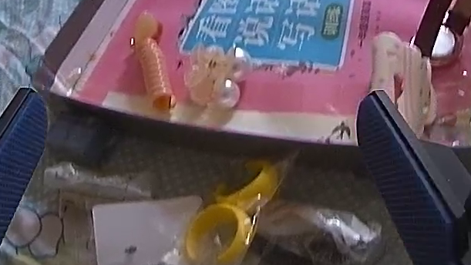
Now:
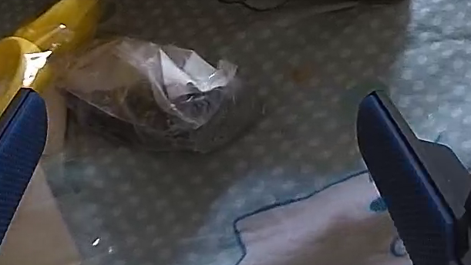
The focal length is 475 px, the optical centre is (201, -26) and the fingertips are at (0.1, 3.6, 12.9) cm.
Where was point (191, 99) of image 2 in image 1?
[360, 246]
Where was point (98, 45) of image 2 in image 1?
[280, 207]
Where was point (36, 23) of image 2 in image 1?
[240, 193]
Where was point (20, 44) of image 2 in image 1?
[234, 211]
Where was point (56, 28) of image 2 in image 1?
[256, 198]
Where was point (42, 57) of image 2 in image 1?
[252, 221]
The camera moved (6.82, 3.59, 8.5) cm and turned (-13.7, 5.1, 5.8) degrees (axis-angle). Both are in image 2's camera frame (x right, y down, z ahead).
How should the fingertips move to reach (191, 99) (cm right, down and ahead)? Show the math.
Match in image 1: (360, 246)
Lens distortion: too large to triangulate
Depth by eye: about 13.0 cm
Right of the camera = (x - centre x) * depth / focal length = (191 - 201) * 13.0 / 475 = -0.3 cm
Down from the camera = (y - centre y) * depth / focal length = (99 - (-26)) * 13.0 / 475 = 3.4 cm
Offset = (right, down, depth) - fingertips = (-0.3, 3.4, 13.0) - (0.1, 3.6, 12.9) = (-0.4, -0.2, 0.1) cm
If I closed now, would that point be between the fingertips? yes
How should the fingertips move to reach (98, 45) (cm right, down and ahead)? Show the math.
Match in image 1: (280, 207)
Lens distortion: too large to triangulate
Depth by eye: about 16.5 cm
Right of the camera = (x - centre x) * depth / focal length = (98 - 201) * 16.5 / 475 = -3.6 cm
Down from the camera = (y - centre y) * depth / focal length = (45 - (-26)) * 16.5 / 475 = 2.5 cm
Offset = (right, down, depth) - fingertips = (-3.6, 2.5, 16.5) - (0.1, 3.6, 12.9) = (-3.7, -1.1, 3.6) cm
If I closed now, would that point be between the fingertips? no
